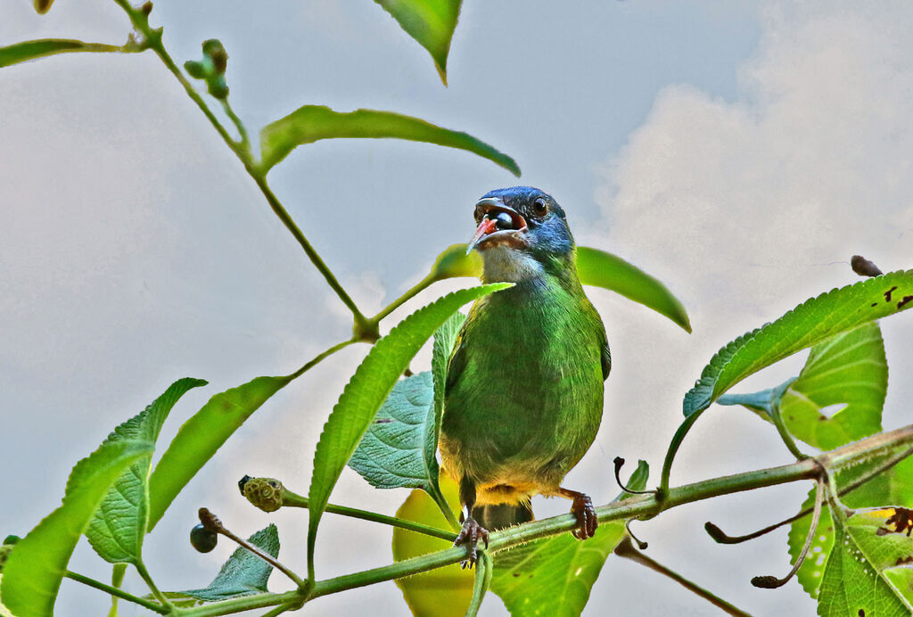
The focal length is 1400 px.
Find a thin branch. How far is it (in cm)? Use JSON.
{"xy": [804, 548], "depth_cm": 42.5}
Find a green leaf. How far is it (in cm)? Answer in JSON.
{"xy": [374, 395], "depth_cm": 39.0}
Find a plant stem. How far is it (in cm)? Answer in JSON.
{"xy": [368, 515], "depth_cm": 40.6}
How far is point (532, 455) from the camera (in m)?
0.532
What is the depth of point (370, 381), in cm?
38.8
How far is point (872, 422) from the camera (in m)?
0.553
